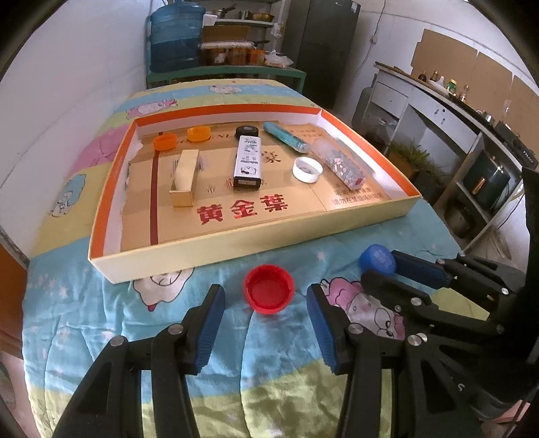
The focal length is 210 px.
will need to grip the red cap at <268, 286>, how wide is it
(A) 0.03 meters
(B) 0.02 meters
A
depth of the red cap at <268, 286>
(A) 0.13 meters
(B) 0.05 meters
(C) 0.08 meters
A
